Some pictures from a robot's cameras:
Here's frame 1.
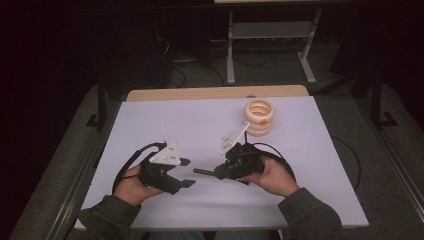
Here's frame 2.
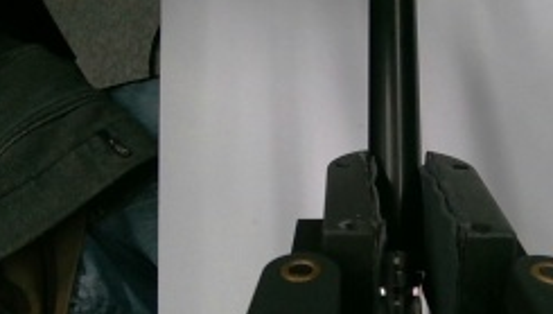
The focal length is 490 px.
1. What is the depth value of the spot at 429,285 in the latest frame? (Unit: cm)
7.9 centimeters
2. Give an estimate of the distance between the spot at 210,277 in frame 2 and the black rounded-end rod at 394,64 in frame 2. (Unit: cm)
15.4 centimeters
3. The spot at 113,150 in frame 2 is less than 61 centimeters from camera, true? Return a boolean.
true
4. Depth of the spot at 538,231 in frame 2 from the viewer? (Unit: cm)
19.2 centimeters
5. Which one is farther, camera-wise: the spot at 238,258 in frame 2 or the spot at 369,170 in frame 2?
the spot at 238,258 in frame 2
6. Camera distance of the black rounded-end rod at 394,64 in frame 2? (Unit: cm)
9.2 centimeters
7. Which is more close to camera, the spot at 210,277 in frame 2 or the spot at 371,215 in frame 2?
the spot at 371,215 in frame 2
